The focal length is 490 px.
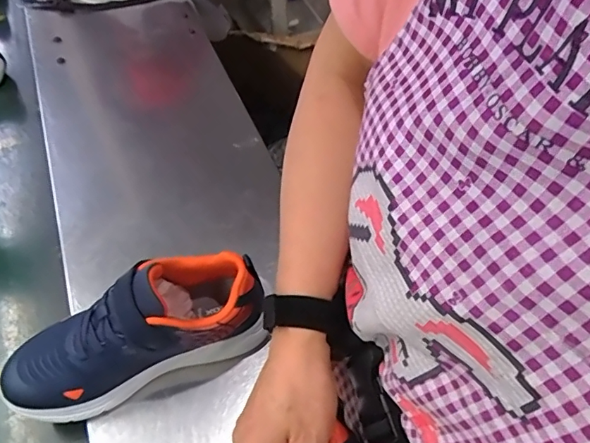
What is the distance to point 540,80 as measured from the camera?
0.174 metres

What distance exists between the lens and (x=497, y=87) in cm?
19.1

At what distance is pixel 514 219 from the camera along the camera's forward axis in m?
0.196

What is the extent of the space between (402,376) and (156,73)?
696mm

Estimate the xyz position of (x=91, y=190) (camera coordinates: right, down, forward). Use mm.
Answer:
(-254, -38, 604)

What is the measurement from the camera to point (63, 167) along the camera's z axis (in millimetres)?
614

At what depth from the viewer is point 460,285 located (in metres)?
0.210

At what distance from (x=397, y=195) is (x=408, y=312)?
0.056 metres

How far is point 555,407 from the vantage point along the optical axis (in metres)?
0.187

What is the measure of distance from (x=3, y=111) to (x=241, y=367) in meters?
0.596

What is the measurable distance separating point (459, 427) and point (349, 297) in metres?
0.101

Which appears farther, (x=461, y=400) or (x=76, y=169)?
(x=76, y=169)

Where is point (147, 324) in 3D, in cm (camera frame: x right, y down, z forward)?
(-11.4, 8.0, 37.5)

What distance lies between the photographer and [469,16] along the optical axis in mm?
215

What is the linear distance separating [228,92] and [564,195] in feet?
2.146

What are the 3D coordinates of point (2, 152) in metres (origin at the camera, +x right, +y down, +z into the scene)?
(-0.410, -0.097, 0.672)

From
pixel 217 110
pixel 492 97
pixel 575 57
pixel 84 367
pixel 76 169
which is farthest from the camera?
pixel 217 110

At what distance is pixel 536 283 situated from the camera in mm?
183

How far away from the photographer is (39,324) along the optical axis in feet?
1.736

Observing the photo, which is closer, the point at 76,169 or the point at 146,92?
the point at 76,169

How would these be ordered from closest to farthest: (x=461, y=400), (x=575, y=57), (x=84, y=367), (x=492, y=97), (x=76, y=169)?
(x=575, y=57) → (x=492, y=97) → (x=461, y=400) → (x=84, y=367) → (x=76, y=169)

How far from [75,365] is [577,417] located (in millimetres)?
357

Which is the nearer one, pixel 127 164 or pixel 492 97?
pixel 492 97
